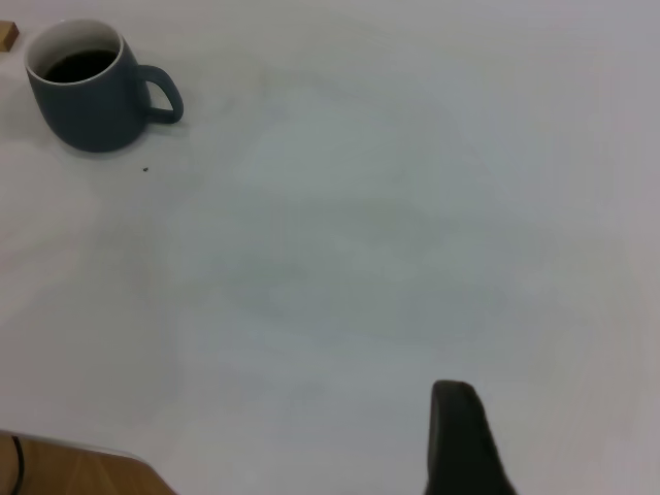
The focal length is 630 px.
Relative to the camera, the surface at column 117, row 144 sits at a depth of 0.588 m.
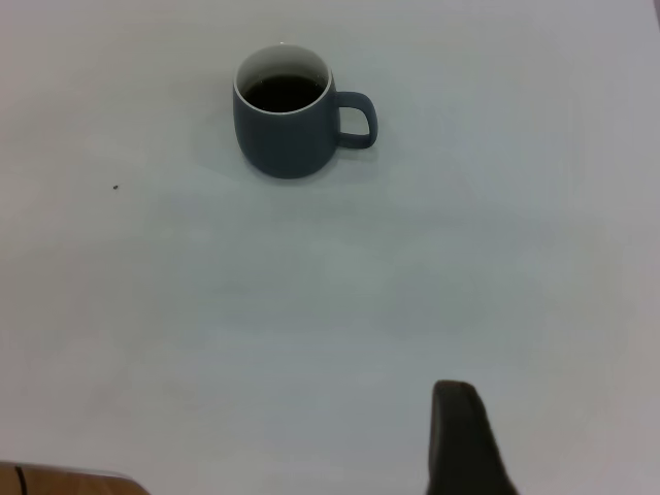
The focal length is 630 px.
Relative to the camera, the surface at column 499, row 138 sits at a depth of 0.604 m.
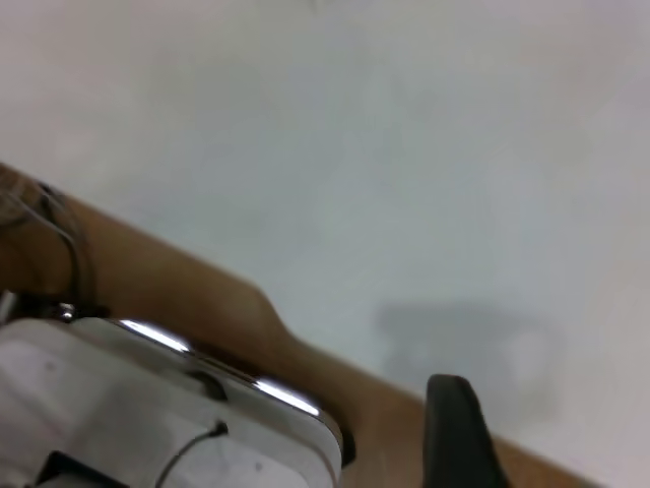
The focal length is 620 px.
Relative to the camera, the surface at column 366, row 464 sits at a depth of 0.508 m.
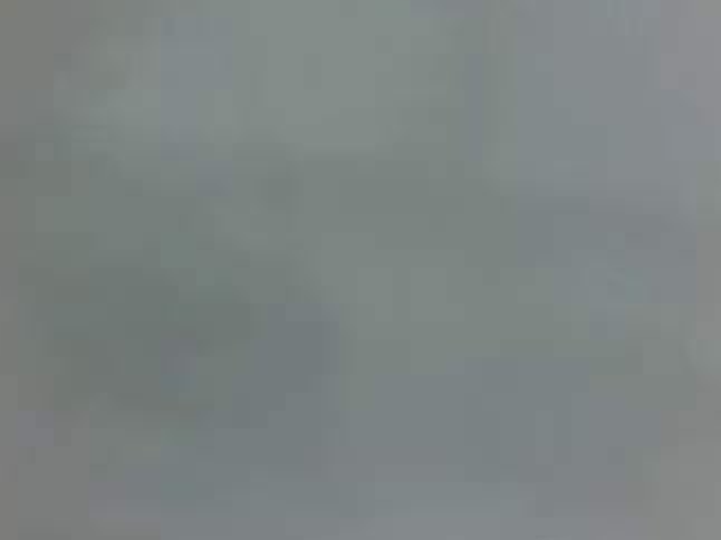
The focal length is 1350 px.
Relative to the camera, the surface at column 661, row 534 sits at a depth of 0.497 m.
